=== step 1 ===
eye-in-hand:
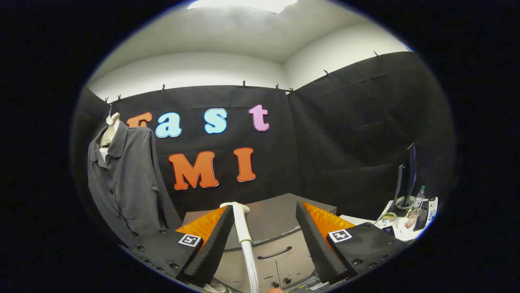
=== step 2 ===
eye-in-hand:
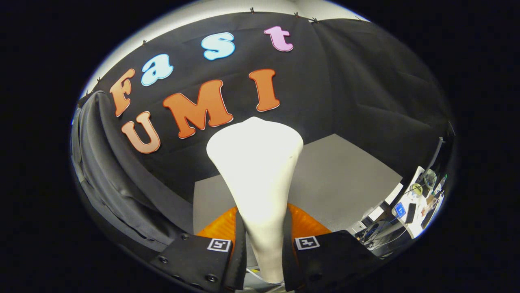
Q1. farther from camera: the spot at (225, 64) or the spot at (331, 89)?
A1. The spot at (331, 89).

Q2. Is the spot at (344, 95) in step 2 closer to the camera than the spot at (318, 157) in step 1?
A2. Yes.

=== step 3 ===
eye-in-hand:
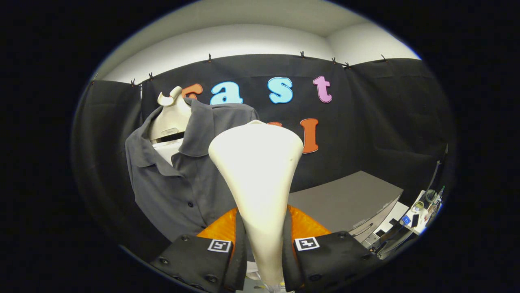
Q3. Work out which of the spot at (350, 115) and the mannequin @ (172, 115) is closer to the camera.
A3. The mannequin @ (172, 115).

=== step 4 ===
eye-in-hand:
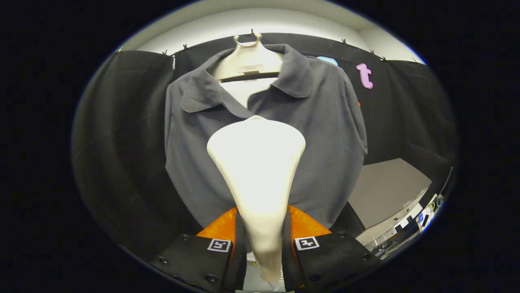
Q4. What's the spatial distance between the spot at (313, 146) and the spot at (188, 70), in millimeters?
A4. Roughly 1072 mm.

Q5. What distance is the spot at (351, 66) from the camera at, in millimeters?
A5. Roughly 676 mm.

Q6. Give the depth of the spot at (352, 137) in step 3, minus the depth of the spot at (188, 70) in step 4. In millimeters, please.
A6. 463 mm.

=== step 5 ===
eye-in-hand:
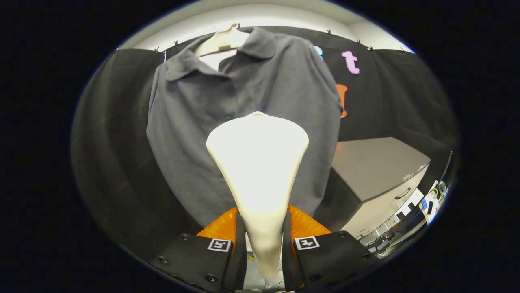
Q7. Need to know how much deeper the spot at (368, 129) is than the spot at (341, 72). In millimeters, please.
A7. Roughly 228 mm.

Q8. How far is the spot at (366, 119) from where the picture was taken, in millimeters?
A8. Roughly 958 mm.

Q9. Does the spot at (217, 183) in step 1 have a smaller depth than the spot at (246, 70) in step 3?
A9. No.

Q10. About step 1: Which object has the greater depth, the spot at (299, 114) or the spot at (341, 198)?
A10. The spot at (299, 114).

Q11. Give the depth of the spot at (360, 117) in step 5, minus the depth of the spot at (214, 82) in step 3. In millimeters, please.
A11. 155 mm.

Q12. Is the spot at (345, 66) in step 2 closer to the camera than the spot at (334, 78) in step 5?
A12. Yes.

